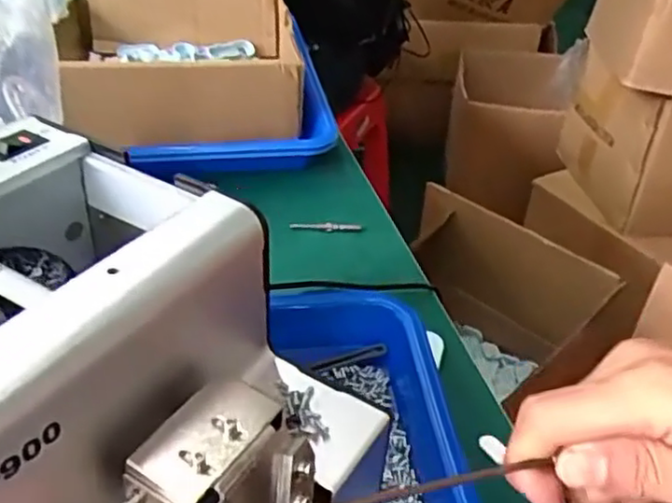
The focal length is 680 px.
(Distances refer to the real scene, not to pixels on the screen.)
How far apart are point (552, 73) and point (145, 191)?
73.16 inches

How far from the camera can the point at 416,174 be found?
1.78 meters

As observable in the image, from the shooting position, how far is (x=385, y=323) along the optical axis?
0.38 m

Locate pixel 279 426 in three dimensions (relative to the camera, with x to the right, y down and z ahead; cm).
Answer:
(-1.8, 5.5, 21.6)

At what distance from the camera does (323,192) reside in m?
0.52

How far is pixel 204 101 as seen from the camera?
1.654 feet

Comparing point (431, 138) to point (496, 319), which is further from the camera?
point (431, 138)

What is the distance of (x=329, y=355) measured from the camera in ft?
1.26

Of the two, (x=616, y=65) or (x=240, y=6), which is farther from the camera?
(x=616, y=65)

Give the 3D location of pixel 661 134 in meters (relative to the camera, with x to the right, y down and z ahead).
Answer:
(0.571, -0.205, 1.196)

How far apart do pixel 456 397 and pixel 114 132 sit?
32.0 cm

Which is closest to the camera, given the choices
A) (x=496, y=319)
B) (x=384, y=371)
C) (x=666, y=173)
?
(x=384, y=371)

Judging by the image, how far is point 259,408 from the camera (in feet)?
0.72

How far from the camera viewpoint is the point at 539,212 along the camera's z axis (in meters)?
1.45

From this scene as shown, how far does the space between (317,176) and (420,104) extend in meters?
1.39

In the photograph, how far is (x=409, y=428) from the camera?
1.115ft

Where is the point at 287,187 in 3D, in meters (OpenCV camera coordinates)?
(-0.036, -0.049, 0.515)

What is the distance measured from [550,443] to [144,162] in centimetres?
35.3

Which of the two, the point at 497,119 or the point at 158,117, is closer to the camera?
the point at 158,117

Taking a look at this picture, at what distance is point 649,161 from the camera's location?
1.22 metres

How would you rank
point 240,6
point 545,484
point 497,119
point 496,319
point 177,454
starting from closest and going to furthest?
1. point 177,454
2. point 545,484
3. point 240,6
4. point 496,319
5. point 497,119

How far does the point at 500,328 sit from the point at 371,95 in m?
0.52

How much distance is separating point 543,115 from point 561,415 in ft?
4.80
